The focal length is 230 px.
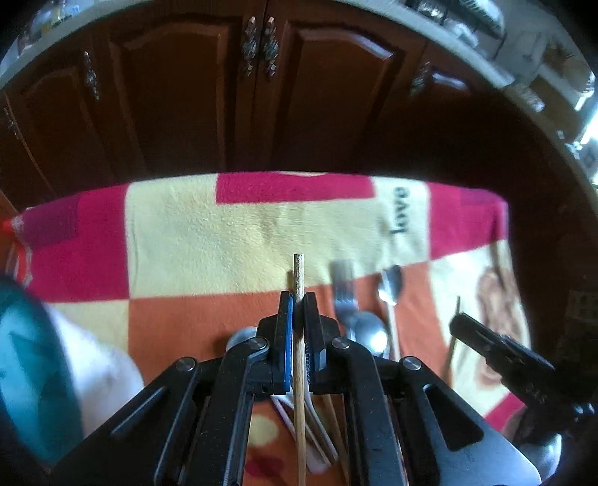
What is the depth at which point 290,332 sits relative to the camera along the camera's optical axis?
0.284 feet

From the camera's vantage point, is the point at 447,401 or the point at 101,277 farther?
the point at 101,277

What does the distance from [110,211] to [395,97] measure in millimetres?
692

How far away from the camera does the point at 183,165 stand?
62.3 cm

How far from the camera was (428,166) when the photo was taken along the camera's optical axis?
2.539 feet

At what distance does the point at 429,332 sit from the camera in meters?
0.227

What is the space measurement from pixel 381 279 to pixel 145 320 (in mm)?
254

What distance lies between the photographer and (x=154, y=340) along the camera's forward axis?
174 millimetres

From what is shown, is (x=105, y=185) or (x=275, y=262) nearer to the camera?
(x=275, y=262)

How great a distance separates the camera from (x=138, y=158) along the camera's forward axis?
0.543 metres

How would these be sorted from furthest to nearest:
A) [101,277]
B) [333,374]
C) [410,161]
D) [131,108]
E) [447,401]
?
[410,161], [131,108], [101,277], [333,374], [447,401]

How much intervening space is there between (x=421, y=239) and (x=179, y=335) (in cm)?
29.4

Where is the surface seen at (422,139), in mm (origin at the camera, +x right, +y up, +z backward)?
(438, 366, -650)

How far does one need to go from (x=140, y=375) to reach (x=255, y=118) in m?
0.595

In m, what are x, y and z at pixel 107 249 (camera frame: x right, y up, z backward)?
(-0.194, -0.005, -0.179)

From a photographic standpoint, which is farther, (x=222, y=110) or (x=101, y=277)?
(x=222, y=110)

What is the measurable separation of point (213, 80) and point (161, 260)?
1.497 feet

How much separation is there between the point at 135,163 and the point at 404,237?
0.735 m

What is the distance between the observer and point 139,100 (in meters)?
0.390

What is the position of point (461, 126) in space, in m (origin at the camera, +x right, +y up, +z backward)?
(0.600, 0.428, -0.592)

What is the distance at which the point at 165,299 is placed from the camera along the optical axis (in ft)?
0.633

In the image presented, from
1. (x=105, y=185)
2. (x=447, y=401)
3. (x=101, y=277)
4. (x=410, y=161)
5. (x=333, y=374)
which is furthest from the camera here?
(x=410, y=161)

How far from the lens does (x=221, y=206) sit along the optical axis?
8.14 inches
